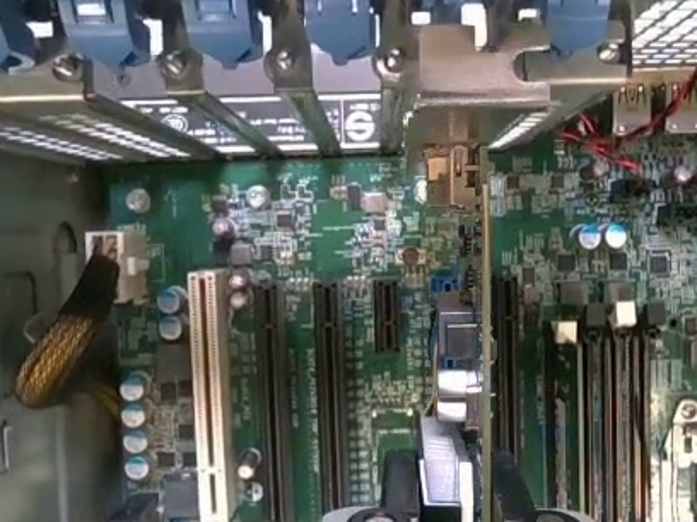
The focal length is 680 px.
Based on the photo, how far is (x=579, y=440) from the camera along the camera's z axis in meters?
0.23

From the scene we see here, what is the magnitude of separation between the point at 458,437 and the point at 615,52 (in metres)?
0.08

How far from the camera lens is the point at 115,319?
0.792ft

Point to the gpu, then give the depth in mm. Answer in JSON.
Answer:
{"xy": [458, 359], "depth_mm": 143}

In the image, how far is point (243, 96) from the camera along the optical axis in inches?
5.36

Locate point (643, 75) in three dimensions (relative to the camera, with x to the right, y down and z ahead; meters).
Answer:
(0.091, -0.057, 0.200)

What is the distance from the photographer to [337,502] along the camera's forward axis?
0.775ft

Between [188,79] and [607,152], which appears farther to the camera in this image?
[607,152]

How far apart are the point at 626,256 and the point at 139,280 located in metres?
0.17

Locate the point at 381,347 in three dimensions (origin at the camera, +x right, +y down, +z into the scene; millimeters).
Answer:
(12, 29, 229)

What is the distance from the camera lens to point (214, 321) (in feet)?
0.74

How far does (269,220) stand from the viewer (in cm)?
23.8

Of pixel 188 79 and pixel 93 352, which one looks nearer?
pixel 188 79

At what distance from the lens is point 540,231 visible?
0.23 metres

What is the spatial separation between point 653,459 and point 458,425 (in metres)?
0.13

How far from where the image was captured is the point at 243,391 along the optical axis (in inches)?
9.45

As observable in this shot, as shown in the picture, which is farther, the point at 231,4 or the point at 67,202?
the point at 67,202

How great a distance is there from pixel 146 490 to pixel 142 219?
0.315 feet
